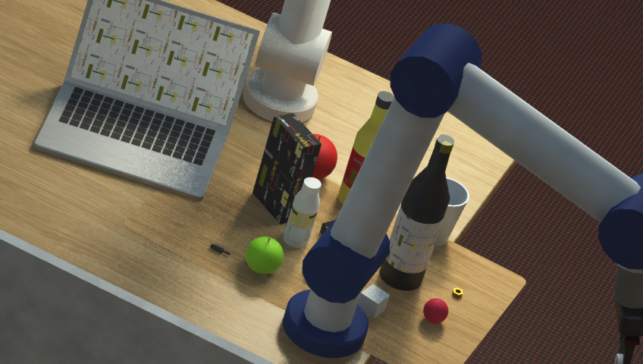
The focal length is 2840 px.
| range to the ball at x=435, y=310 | 478 centimetres |
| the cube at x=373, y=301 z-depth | 476 centimetres |
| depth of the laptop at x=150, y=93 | 507 centimetres |
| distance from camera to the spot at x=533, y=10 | 719 centimetres |
